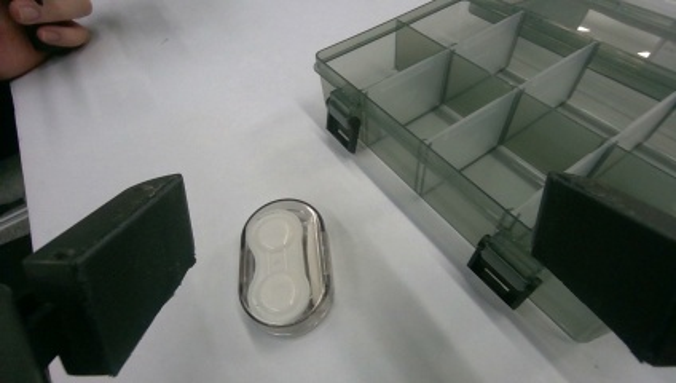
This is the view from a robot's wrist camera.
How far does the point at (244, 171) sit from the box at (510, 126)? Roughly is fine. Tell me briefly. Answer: ~16 centimeters
